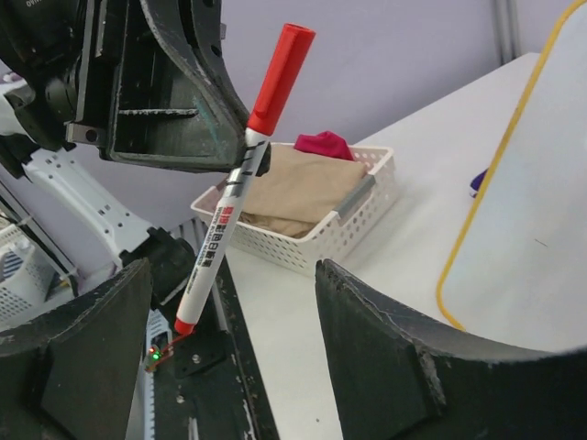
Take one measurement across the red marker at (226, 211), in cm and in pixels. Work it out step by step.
Actual span ≈ 14.2 cm
Opposite edges: (178, 332), (300, 27)
Span in the image = √((300 - 178)² + (332 - 27)²) = 328 px
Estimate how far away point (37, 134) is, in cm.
31.8
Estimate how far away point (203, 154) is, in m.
0.174
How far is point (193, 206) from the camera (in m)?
0.714
